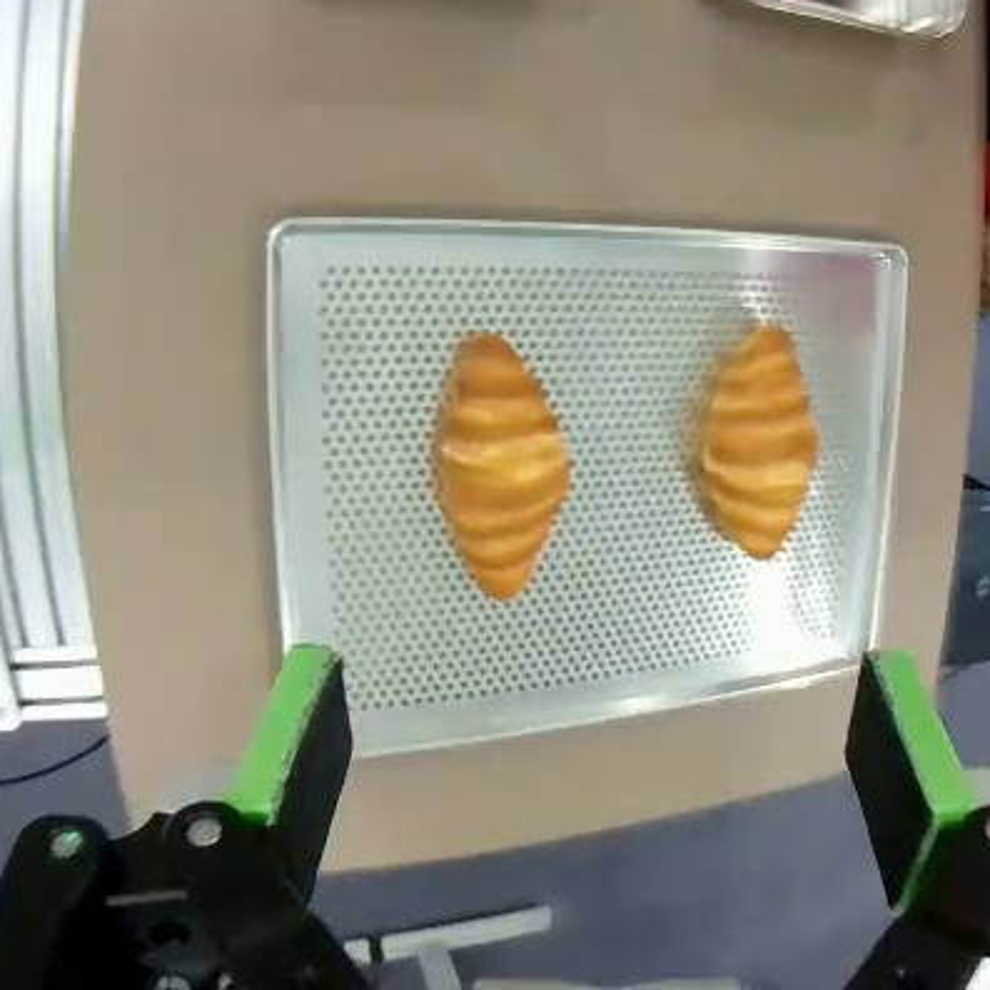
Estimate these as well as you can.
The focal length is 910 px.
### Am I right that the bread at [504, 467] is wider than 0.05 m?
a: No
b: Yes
b

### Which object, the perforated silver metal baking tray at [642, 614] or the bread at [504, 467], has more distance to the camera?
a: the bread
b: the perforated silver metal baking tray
b

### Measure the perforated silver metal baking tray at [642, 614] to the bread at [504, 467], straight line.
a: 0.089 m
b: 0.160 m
b

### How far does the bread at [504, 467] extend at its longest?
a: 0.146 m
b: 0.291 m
a

